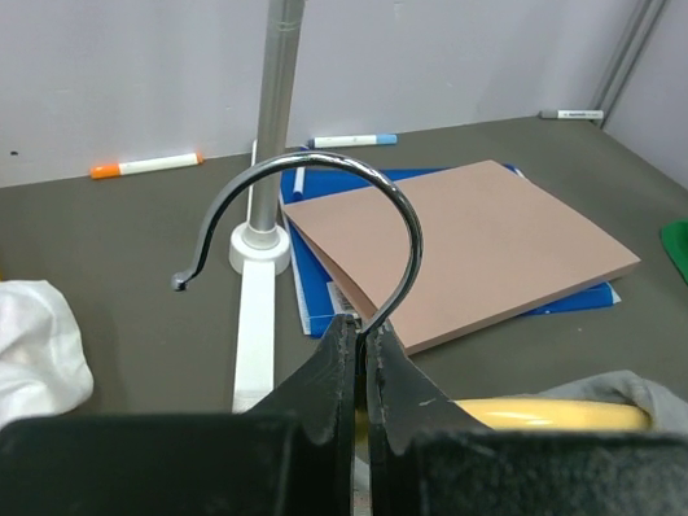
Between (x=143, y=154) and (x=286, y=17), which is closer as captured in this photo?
(x=286, y=17)

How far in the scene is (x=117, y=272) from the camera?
18.74 inches

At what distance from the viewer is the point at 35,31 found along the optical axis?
470 mm

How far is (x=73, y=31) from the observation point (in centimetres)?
48.1

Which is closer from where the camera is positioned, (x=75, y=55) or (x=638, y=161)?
(x=75, y=55)

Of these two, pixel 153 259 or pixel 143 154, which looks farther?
pixel 143 154

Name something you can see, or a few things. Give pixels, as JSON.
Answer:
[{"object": "yellow bar", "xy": [547, 414]}]

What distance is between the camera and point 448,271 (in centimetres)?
47.3

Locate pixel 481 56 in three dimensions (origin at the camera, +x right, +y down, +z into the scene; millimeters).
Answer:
(190, -279, 695)

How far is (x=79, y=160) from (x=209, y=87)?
16.4 centimetres

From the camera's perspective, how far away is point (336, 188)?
0.598 metres

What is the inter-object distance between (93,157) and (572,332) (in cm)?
53.8

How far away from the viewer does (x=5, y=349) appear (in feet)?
1.045

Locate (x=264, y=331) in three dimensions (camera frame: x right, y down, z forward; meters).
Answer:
(-0.065, 0.060, 0.419)

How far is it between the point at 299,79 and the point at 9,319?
0.410m

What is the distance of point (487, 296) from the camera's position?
0.450 m

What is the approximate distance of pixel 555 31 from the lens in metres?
0.719

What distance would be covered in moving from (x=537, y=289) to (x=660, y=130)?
1.628 ft
